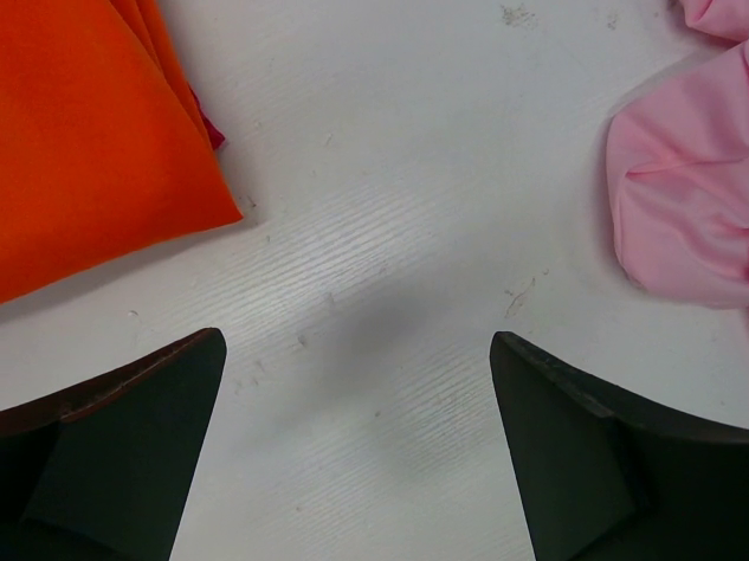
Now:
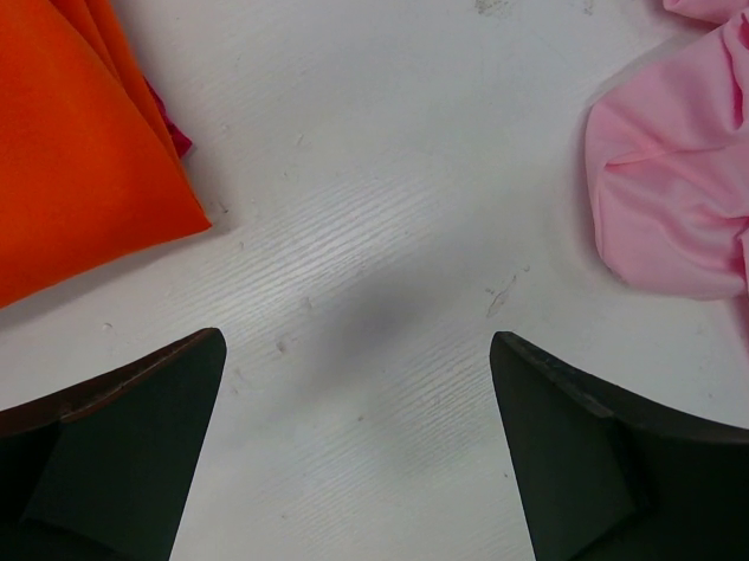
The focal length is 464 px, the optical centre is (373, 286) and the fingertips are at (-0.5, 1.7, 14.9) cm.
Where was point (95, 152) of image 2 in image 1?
[137, 139]
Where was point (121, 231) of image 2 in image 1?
[157, 218]
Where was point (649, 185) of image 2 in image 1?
[668, 193]
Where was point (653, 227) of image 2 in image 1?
[671, 234]
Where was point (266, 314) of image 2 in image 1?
[289, 307]
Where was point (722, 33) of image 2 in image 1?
[743, 50]
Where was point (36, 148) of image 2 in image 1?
[81, 133]
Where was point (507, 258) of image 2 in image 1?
[526, 261]
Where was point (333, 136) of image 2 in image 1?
[361, 137]
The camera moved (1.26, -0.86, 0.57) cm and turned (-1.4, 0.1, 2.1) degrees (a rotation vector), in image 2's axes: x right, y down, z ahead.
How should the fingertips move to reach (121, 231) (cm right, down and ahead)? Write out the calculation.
In image 1: (157, 218)
Lens distortion: small
With the camera's turn undone = (157, 218) rotated by (1.4, -0.1, -2.1) degrees = (153, 214)
Disparity in x = 153 − 121 = 32 px
Pixels from centre = 153 − 373 = -220 px
Depth = (focal length × move right − pixels from centre × move ahead) ÷ disparity = (464 × 1.26 − (-220) × 0.57) ÷ 32 = (584.64 − (-125.4)) ÷ 32 = 710.04 ÷ 32 = 22.2 cm
Right of the camera ≈ -12.2 cm
Down from the camera ≈ -2.7 cm
Offset = (right, down, depth) − fingertips = (-12.2, -2.7, 22.2) − (-0.5, 1.7, 14.9) = (-11.7, -4.4, 7.3) cm
Between the fingers? no
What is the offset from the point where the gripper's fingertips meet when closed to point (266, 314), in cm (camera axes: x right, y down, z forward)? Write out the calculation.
In image 1: (289, 307)
Lens distortion: small
With the camera's turn undone = (289, 307) rotated by (1.4, -0.1, -2.1) degrees = (289, 299)
Disparity in x = 289 − 266 = 23 px
Pixels from centre = 289 − 373 = -84 px
Depth = (focal length × move right − pixels from centre × move ahead) ÷ disparity = (464 × 1.26 − (-84) × 0.57) ÷ 23 = (584.64 − (-47.88)) ÷ 23 = 632.52 ÷ 23 = 27.5 cm
Right of the camera = (x − centre x) × depth ÷ focal length = (266 − 373) × 27.5 ÷ 464 = -6.3 cm
Down from the camera = (y − centre y) × depth ÷ focal length = (314 − 286) × 27.5 ÷ 464 = 1.7 cm
Offset = (right, down, depth) − fingertips = (-6.3, 1.7, 27.5) − (-0.5, 1.7, 14.9) = (-5.8, 0.0, 12.6) cm
Between the fingers? no
